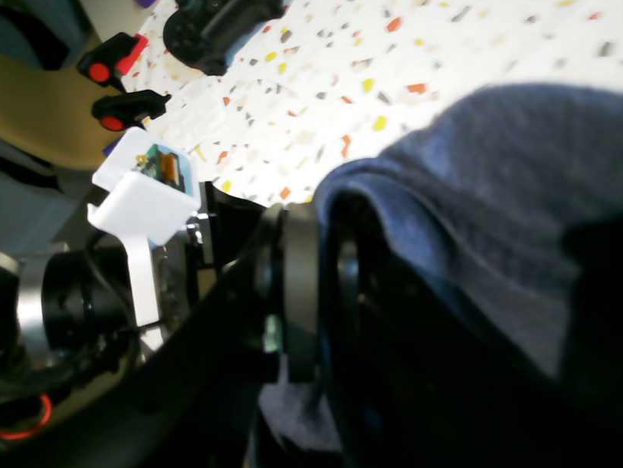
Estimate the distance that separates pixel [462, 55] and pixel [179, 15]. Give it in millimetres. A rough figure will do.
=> 286 millimeters
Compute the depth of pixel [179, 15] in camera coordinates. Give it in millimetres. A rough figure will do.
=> 414 millimeters
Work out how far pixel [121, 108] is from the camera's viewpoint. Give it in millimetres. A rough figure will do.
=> 479 millimeters
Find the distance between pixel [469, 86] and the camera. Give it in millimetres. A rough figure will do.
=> 260 millimeters
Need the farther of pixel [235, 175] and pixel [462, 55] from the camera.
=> pixel [235, 175]
